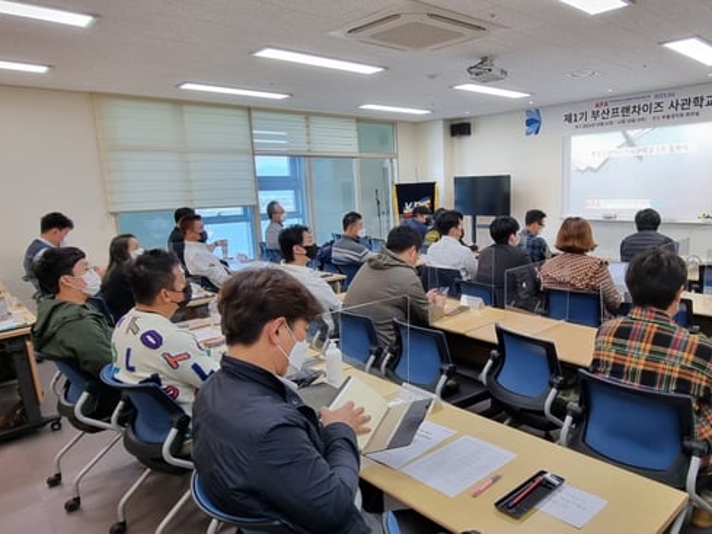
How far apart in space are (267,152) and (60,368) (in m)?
5.62

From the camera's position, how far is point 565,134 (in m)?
7.50

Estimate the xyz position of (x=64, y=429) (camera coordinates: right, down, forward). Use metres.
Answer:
(-1.97, 1.13, 3.98)

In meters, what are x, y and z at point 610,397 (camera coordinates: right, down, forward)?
(0.90, 0.46, 1.68)

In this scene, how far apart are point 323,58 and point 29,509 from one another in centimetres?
391

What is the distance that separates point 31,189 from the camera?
6574mm

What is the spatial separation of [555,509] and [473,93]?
20.0 feet

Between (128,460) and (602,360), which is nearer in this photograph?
(602,360)

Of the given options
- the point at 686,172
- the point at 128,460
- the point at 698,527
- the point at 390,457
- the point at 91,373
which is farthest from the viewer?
the point at 686,172

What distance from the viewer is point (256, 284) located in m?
1.38

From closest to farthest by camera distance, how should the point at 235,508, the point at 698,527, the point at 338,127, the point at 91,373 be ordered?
the point at 235,508 → the point at 698,527 → the point at 91,373 → the point at 338,127

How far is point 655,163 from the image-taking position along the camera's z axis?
644cm

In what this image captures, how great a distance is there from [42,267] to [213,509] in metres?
2.25

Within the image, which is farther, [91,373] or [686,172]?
[686,172]

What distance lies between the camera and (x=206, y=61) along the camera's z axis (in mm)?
5028

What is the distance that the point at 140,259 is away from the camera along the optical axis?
93.8 inches

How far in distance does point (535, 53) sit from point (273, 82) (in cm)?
292

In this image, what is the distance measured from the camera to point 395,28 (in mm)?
3661

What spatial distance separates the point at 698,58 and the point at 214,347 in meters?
5.07

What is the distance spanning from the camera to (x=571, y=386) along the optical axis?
2.53 m

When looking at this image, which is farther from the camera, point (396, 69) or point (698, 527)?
point (396, 69)

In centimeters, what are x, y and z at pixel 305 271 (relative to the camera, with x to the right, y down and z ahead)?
(-31, 3, 352)

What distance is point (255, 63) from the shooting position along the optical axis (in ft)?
16.6
